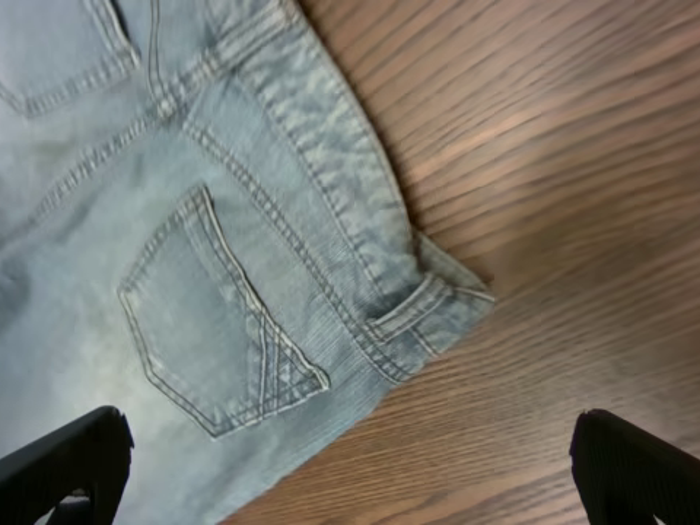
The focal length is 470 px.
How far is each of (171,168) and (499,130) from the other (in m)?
0.187

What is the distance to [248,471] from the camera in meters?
0.296

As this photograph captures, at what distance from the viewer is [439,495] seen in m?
0.261

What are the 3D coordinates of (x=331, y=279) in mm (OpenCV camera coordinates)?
(-9, 8, 241)

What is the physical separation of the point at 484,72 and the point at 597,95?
48 millimetres

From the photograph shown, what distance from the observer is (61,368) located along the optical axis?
1.161 ft

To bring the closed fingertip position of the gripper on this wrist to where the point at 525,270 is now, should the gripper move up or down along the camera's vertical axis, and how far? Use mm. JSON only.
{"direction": "up", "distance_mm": 31}

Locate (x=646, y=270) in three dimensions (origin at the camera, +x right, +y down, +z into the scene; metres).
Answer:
(0.128, 0.003, 0.202)

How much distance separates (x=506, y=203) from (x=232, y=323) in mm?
172

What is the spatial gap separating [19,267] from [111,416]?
0.327 metres

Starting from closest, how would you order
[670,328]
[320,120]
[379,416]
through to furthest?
[670,328] < [320,120] < [379,416]

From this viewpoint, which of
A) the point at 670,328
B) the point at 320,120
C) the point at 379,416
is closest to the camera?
the point at 670,328

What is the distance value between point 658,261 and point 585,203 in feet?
0.127

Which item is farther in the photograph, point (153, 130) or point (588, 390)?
point (153, 130)

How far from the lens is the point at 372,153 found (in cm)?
22.4

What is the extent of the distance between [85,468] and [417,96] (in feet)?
0.646

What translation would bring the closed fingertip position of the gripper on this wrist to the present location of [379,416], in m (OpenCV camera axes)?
(0.017, 0.052, 0.171)

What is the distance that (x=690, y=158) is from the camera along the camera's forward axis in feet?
0.618

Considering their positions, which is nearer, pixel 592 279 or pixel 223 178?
pixel 592 279

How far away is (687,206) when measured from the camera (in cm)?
19.2

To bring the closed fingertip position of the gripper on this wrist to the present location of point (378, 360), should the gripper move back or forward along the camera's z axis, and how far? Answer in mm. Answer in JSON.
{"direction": "forward", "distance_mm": 133}

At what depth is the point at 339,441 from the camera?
278 millimetres

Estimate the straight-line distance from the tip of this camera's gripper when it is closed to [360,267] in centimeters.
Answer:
13.5

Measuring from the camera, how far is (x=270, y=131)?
0.830 feet

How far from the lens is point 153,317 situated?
1.017 feet

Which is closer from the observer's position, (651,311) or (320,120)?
(651,311)

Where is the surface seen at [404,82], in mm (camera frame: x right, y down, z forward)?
(26, -85, 223)
